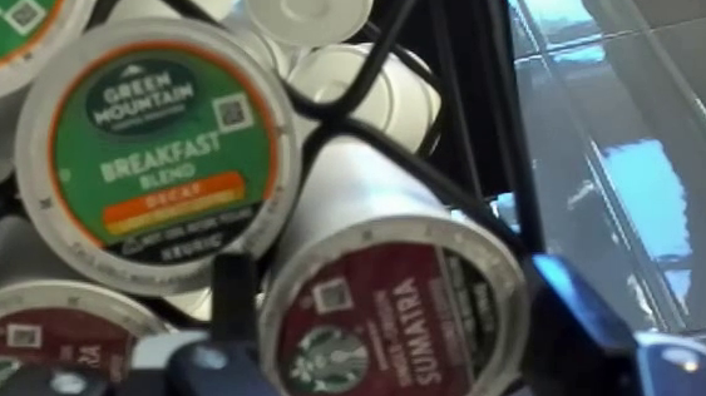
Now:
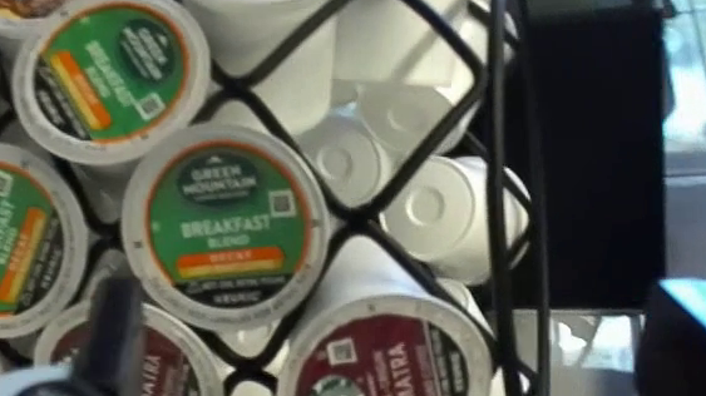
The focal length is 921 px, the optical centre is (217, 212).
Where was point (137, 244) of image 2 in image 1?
[44, 204]
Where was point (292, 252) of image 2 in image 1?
[256, 175]
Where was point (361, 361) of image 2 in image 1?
[359, 306]
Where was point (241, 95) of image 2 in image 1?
out of view
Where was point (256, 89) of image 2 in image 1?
out of view
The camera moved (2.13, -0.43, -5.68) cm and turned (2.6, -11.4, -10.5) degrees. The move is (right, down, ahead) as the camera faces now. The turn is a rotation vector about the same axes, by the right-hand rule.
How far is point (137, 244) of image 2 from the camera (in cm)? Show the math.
Same point in image 1: (44, 204)
Lens distortion: small
With the camera's turn undone = (44, 204) rotated by (-2.6, 11.4, 10.5) degrees = (229, 231)
Parallax in x = 229 - 137 = 92 px
Pixels from centre = 229 - 217 = 12 px
Depth = (focal length * move right - pixels from centre * move ahead) / parallax = (921 * 2.13 - 12 * (-5.68)) / 92 = (1961.73 - (-68.16)) / 92 = 2029.89 / 92 = 22.1 cm
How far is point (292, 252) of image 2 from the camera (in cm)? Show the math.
Same point in image 1: (256, 175)
Lens distortion: small
With the camera's turn undone = (256, 175) rotated by (-2.6, 11.4, 10.5) degrees = (445, 241)
Parallax in x = 445 - 292 = 153 px
Pixels from centre = 445 - 217 = 228 px
Depth = (focal length * move right - pixels from centre * move ahead) / parallax = (921 * 2.13 - 228 * (-5.68)) / 153 = (1961.73 - (-1295.04)) / 153 = 3256.77 / 153 = 21.3 cm
